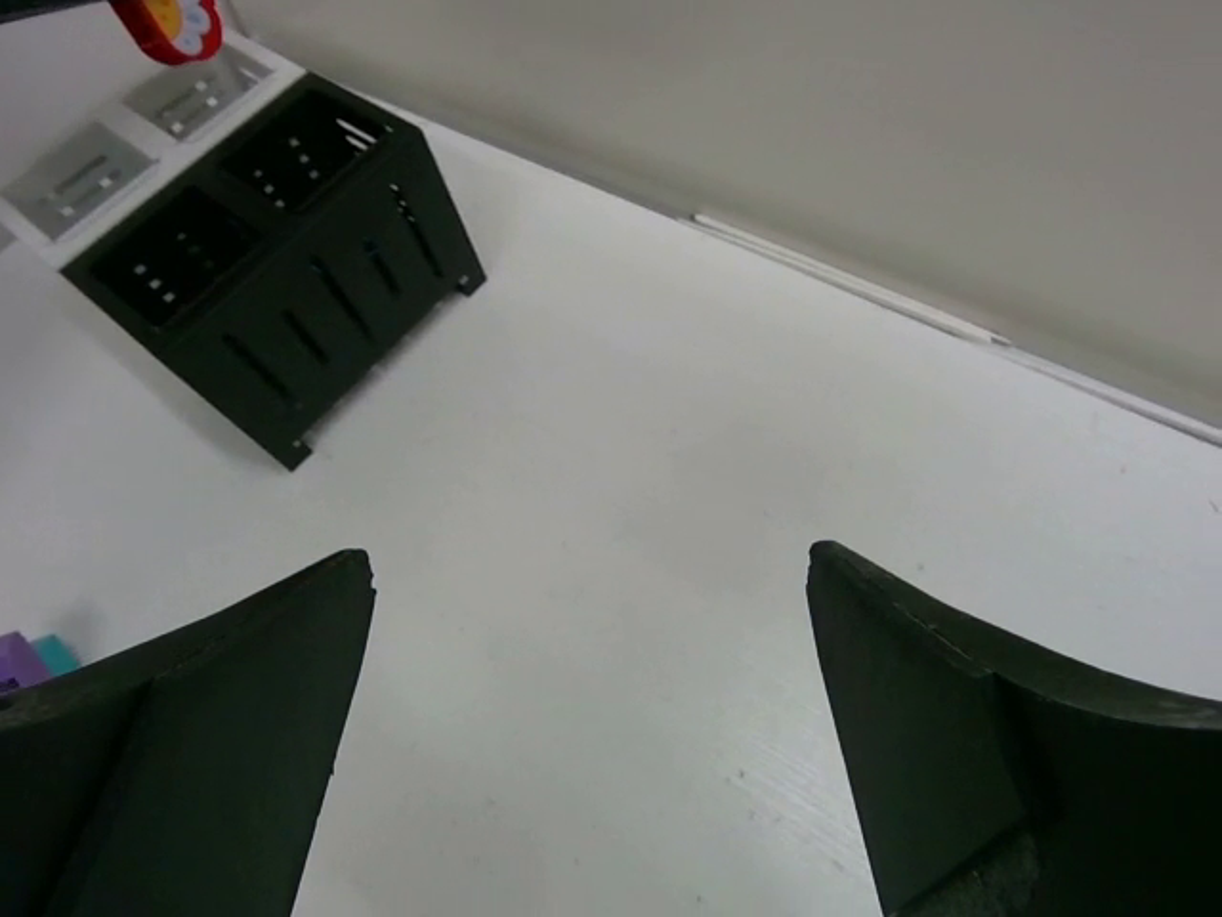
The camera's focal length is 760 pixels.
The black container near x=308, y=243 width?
About 7.3 in.
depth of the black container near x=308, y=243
About 15.9 in.
